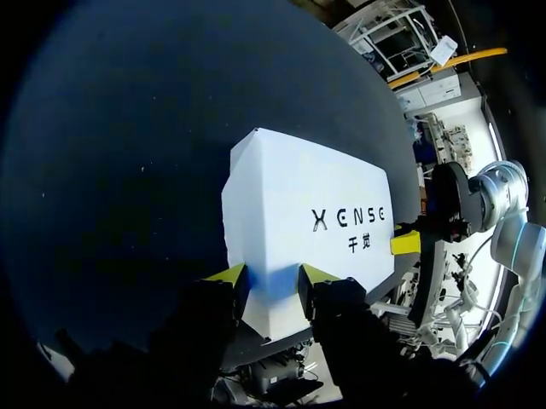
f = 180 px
camera-to-box at (290, 195) distance ... 0.117 meters
the spot at (265, 192) z-depth ... 0.107 meters
the spot at (159, 89) depth value ... 0.107 meters
sensor-to-spot at (308, 70) distance ... 0.213 meters
farther object (the spot at (353, 89) | the spot at (363, 168)) ... The spot at (353, 89)
